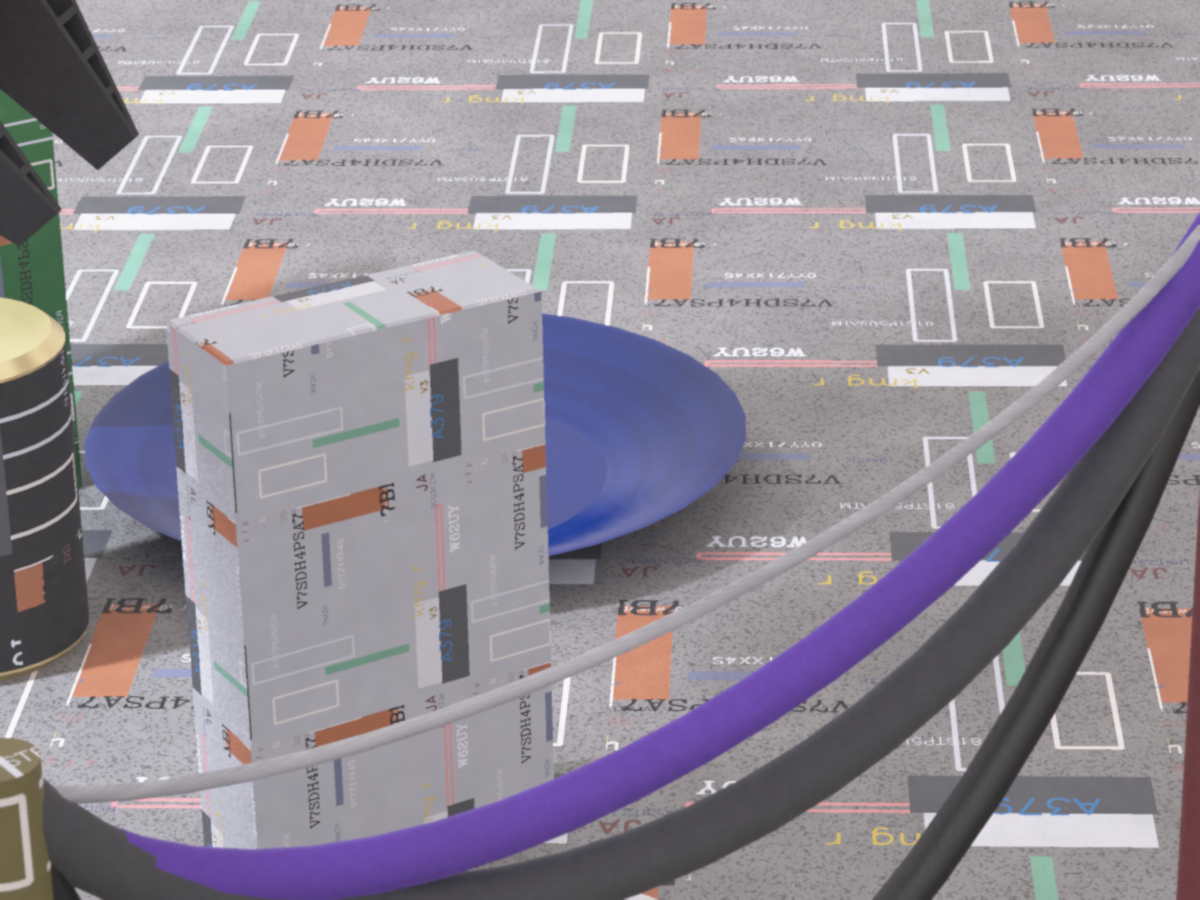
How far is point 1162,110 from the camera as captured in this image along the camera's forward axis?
1655mm

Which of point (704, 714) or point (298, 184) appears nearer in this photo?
point (704, 714)

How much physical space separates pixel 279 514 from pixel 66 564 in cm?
20.1

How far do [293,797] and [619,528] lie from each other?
22.9cm

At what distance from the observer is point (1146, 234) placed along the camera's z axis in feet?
4.93

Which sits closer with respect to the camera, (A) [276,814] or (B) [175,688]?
(A) [276,814]

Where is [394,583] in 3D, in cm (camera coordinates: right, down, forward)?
(-5.8, 3.8, 99.3)

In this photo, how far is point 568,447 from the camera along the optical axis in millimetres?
1298

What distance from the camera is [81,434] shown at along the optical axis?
1.33 metres

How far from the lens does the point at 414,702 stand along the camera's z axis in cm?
101.1

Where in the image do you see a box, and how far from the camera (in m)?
(365, 545), 0.983 m

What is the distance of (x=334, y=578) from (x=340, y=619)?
0.043ft

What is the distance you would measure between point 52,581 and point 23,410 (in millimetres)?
63

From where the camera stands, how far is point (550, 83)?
67.27 inches

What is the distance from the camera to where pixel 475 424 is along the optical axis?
0.99 meters

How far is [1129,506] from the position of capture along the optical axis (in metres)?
0.72

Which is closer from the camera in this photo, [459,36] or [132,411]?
[132,411]

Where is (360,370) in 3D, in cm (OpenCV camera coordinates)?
(-6.6, -2.2, 96.3)
